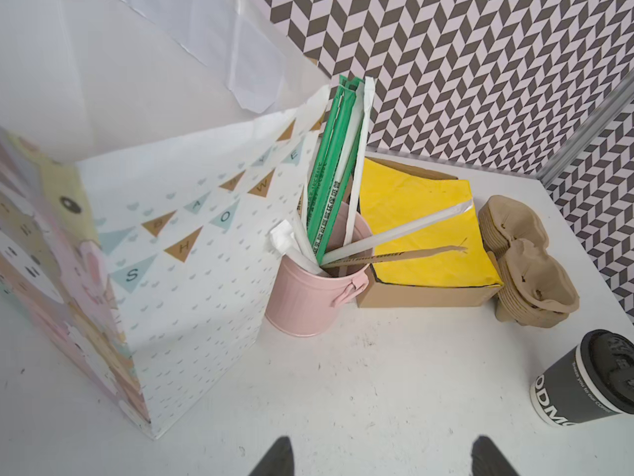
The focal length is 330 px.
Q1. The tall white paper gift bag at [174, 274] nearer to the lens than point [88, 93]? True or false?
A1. true

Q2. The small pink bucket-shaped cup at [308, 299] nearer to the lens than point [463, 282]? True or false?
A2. true

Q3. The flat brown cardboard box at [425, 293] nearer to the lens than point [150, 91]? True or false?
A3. false

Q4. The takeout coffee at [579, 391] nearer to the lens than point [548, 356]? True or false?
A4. true

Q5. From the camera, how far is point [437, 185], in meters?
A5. 0.533 m, roughly.

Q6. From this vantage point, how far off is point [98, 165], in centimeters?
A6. Close to 9.8 cm.

